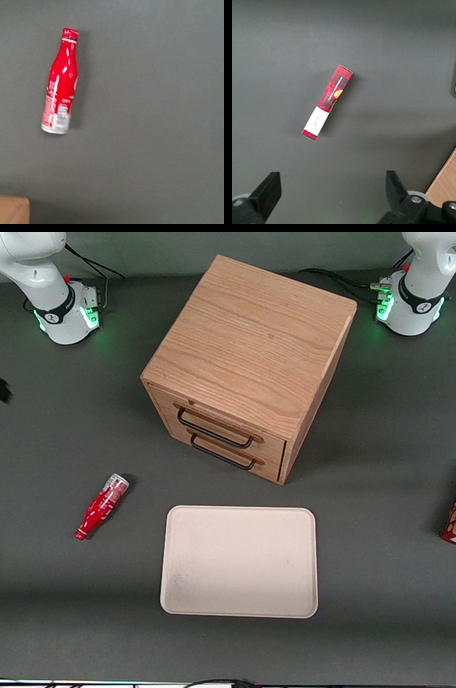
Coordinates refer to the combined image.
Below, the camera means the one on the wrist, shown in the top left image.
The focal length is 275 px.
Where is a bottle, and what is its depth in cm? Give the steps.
Pixel: (61, 82)
Opposite edges: (54, 134), (70, 28)
Size in pixels = √((70 − 54)² + (134 − 28)²) = 107 px
Real size ≈ 18.7 cm
Distance from the camera = focal length × real size / size in pixels = 275 × 18.7 / 107 = 48.1 cm
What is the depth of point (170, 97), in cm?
53.4
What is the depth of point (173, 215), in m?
0.606
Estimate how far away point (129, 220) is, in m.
0.608
